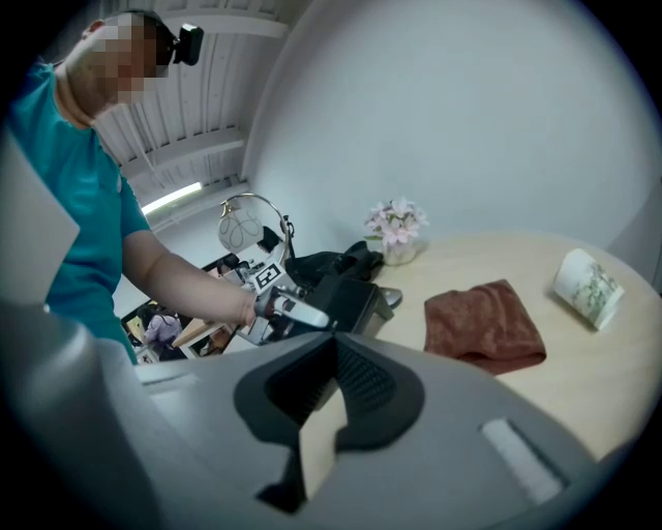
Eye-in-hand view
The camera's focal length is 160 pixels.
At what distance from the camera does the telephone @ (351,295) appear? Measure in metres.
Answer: 0.232 metres
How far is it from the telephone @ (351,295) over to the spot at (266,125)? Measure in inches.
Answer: 88.6 inches
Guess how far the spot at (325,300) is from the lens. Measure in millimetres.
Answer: 253 millimetres
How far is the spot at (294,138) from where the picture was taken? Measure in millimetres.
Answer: 1287 millimetres
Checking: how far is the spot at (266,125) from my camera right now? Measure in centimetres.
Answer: 145.0 centimetres
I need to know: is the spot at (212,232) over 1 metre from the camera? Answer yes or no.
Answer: yes
